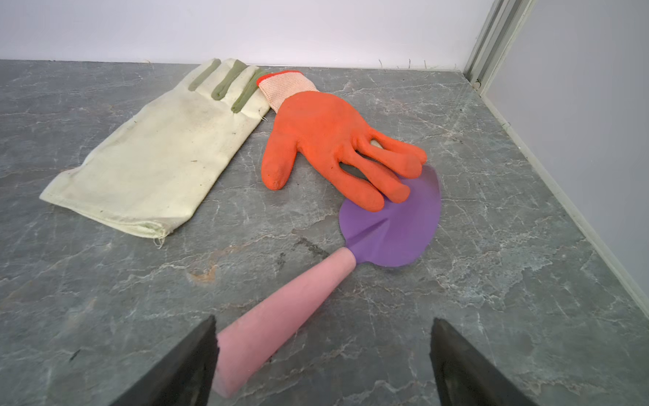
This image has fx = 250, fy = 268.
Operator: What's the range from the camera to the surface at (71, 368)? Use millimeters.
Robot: 144 millimetres.
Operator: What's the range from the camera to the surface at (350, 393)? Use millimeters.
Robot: 143 millimetres.
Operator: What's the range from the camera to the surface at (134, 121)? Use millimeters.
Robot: 259 millimetres.
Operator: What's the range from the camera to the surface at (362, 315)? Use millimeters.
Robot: 166 millimetres.
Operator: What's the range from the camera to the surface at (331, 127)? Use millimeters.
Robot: 248 millimetres.
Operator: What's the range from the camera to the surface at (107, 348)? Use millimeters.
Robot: 150 millimetres.
